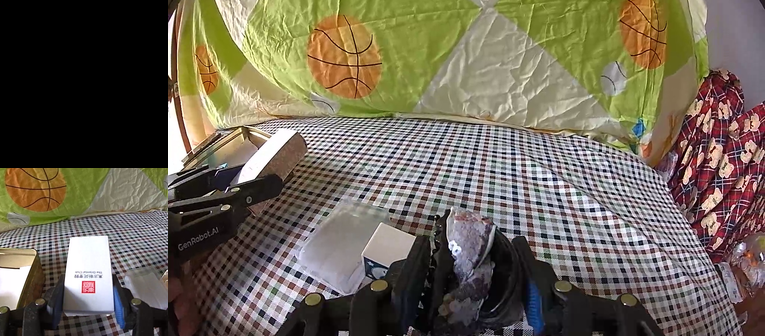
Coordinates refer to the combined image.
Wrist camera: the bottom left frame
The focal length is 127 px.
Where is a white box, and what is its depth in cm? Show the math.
Pixel: (89, 272)
Edges: (64, 276), (112, 274)
Span in the image = √((112 − 64)² + (276 − 274)²) = 48 px
Real span ≈ 4.0 cm
Distance from the camera = focal length × real span / span in the image = 127 × 4.0 / 48 = 10.6 cm
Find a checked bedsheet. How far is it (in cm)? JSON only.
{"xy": [143, 241], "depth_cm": 29.1}
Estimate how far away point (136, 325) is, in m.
0.057
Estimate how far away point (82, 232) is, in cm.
32.0
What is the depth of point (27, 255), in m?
0.181
